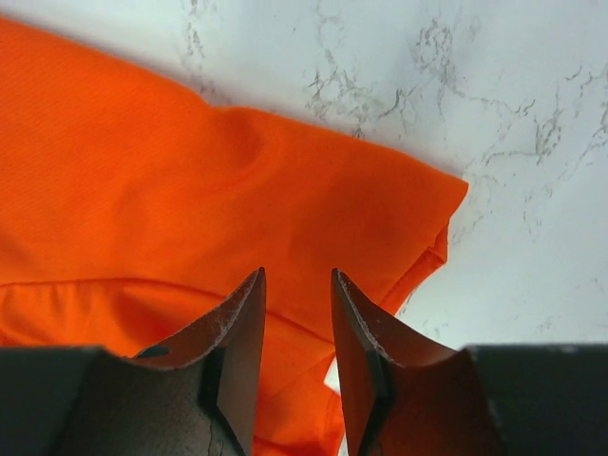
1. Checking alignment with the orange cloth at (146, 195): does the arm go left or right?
The answer is left.
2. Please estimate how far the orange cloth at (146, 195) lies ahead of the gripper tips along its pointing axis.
Estimated 3.7 centimetres.
